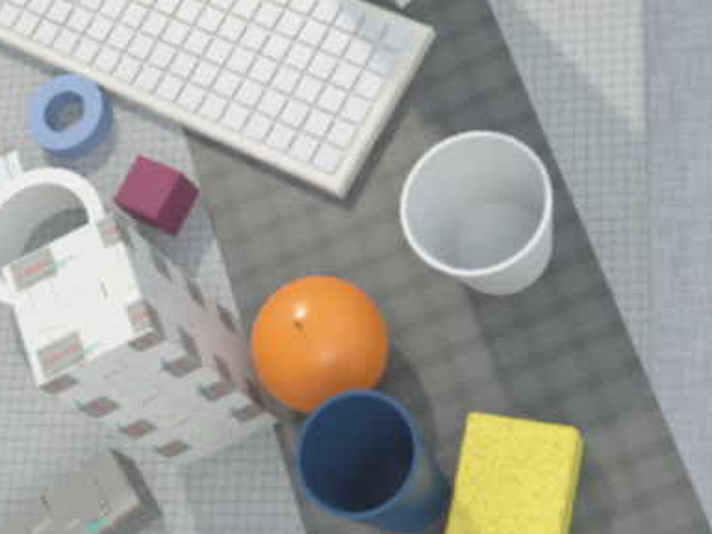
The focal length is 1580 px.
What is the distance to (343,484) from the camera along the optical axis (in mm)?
932

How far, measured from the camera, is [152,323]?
83.0 centimetres

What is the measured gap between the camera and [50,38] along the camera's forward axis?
3.727 feet

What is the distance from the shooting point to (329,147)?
1043 mm

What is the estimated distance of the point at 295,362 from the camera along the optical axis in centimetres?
93.8

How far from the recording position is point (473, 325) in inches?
39.08
